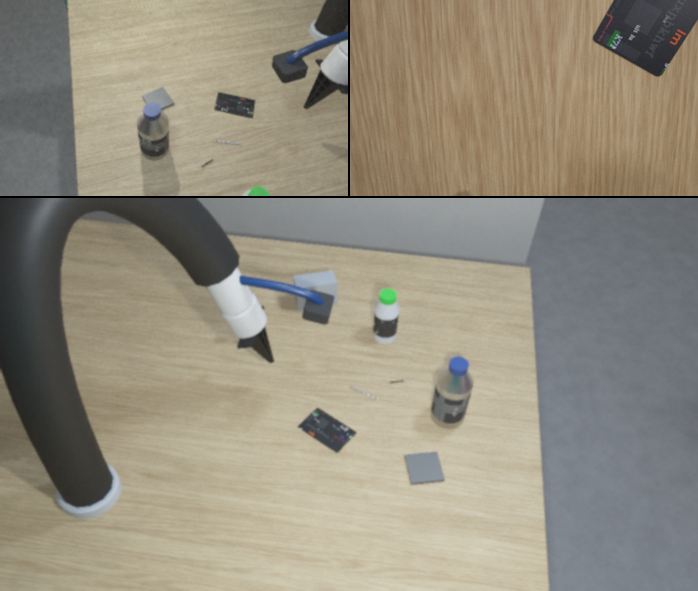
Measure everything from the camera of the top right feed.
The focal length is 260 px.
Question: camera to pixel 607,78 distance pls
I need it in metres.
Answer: 0.181 metres

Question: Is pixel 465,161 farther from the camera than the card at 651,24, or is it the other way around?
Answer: Pixel 465,161

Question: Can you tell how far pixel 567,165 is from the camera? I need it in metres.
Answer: 0.195 metres

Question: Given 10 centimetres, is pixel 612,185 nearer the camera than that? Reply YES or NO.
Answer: NO

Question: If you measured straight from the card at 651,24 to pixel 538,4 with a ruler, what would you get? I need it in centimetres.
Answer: 7.6 centimetres

